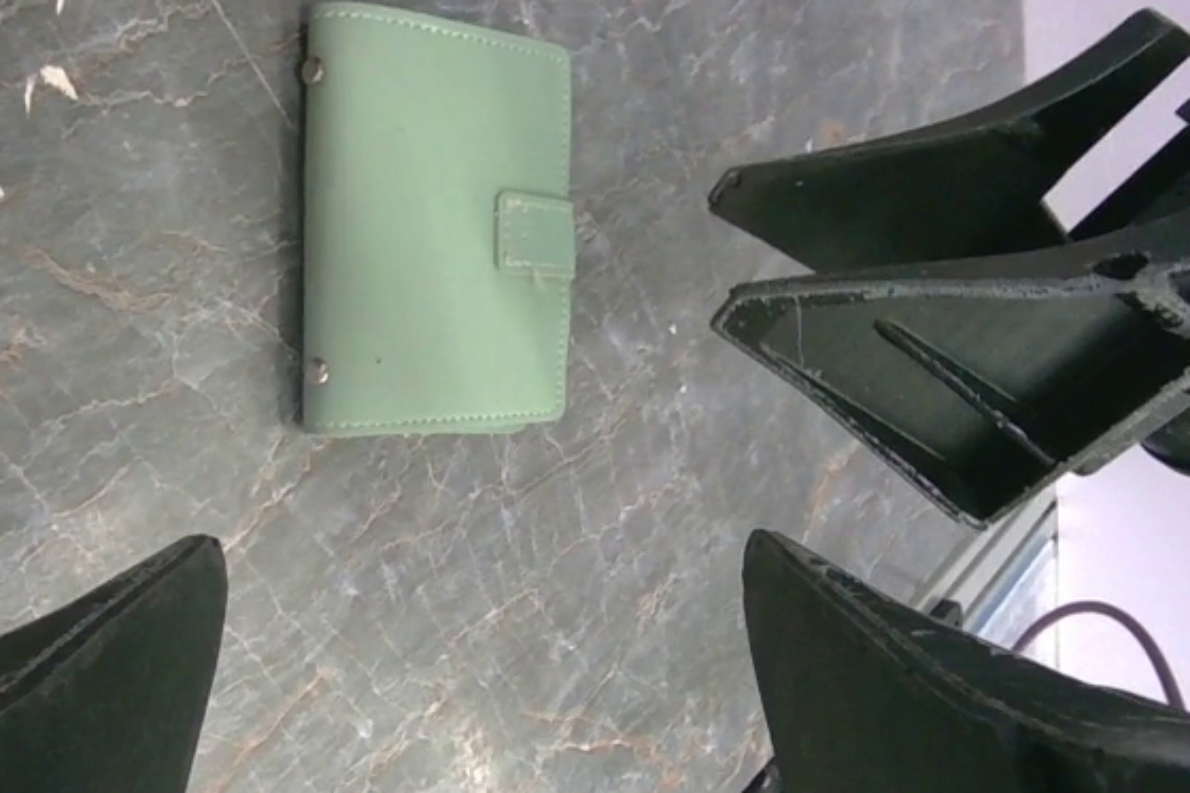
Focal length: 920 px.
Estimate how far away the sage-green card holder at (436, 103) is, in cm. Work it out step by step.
Real size ≈ 10.4 cm
Edges: (438, 20), (438, 430)
Size in the image = 430 − 20 = 410 px
Distance from the camera = focal length × real size / size in the image = 920 × 10.4 / 410 = 23.3 cm
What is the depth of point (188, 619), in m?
0.130
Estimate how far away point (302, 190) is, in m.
0.230
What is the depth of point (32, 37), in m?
0.185
